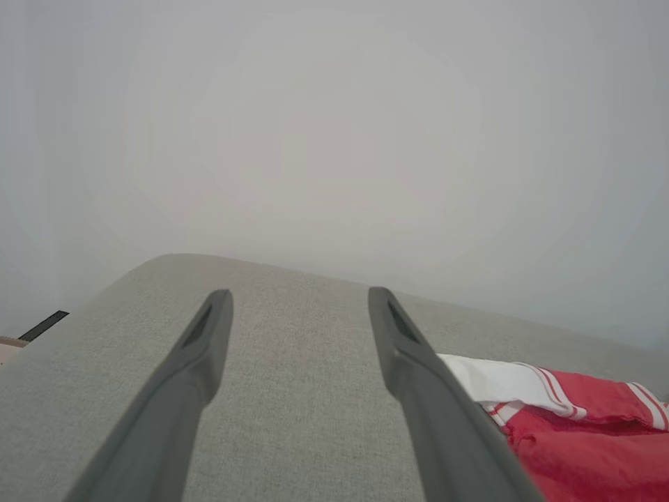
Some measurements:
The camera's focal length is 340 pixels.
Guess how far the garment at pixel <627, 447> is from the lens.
24.9 centimetres
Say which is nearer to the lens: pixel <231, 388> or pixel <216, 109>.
pixel <231, 388>
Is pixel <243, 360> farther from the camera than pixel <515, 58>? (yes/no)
no
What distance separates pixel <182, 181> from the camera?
63.6 centimetres
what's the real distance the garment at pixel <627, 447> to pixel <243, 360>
30.3 centimetres
